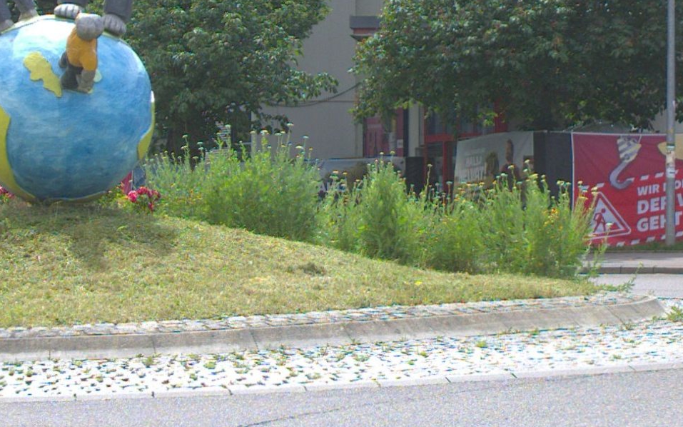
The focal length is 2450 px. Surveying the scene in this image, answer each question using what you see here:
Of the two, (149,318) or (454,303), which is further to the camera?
(454,303)

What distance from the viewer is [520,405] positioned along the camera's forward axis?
14838mm

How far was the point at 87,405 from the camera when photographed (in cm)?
1518

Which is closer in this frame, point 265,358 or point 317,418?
point 317,418

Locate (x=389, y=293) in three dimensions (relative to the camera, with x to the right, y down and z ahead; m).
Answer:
(0.40, 0.66, 20.42)

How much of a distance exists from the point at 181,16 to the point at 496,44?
9.04m

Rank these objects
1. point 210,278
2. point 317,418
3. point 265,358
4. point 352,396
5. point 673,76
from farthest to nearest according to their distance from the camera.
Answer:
point 673,76, point 210,278, point 265,358, point 352,396, point 317,418

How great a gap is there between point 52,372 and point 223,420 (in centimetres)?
307

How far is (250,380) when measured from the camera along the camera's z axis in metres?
16.2

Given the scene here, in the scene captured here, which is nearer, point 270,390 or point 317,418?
point 317,418

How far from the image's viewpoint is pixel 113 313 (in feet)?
62.4

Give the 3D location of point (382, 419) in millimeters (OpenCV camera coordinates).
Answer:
(242, 1192, 14261)

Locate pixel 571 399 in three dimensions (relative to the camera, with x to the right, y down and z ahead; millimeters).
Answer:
(1424, 1143, 15208)

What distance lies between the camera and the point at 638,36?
40.1 m

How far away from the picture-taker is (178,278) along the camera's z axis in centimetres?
2080

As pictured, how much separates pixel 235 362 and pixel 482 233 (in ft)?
30.5

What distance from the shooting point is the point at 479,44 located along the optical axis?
133 feet

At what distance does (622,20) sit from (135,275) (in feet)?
68.4

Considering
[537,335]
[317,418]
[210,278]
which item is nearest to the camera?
[317,418]

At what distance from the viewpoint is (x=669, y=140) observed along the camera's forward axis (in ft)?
136

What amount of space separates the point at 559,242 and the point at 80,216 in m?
5.09

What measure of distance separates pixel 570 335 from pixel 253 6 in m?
28.9

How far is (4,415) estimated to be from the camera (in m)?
14.6
